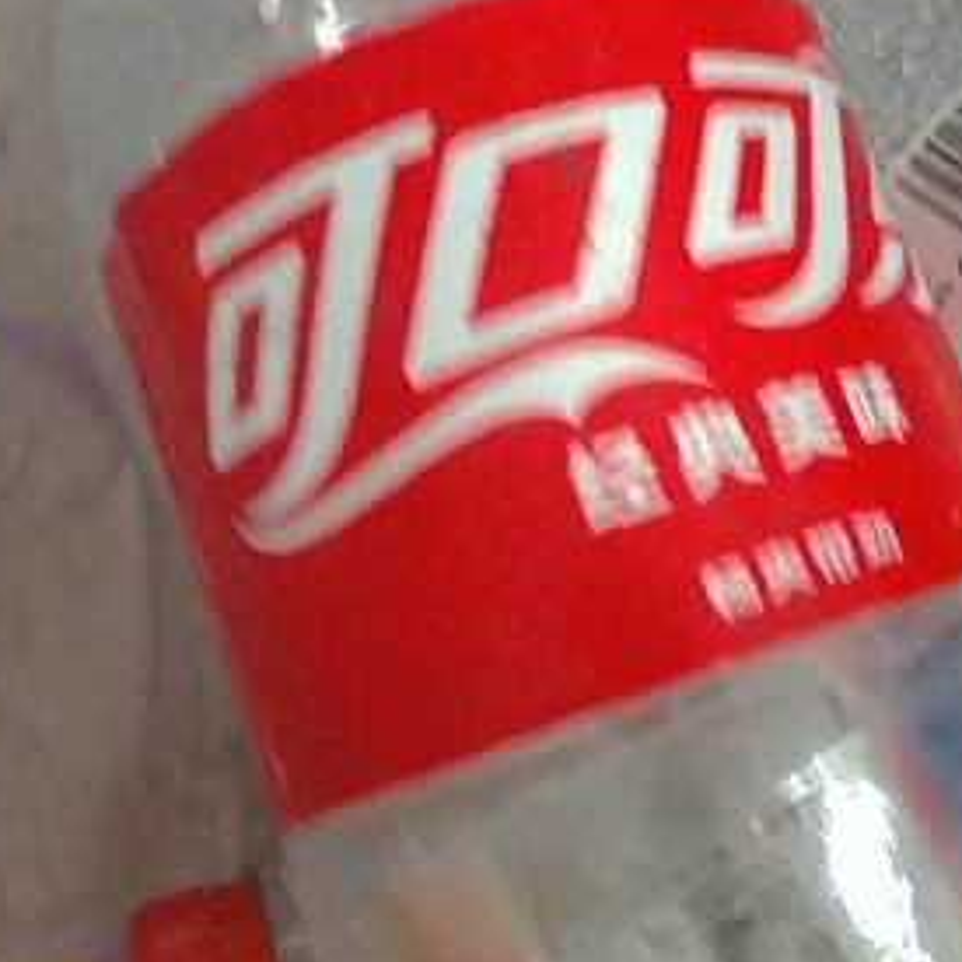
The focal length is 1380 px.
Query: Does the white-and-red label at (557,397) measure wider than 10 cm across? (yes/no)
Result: no
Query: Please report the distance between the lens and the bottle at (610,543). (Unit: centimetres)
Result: Depth: 8.4 cm.
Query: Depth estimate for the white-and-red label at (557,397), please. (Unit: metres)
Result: About 0.085 m.
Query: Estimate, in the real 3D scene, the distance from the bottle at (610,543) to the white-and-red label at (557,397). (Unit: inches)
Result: Roughly 0.4 in.
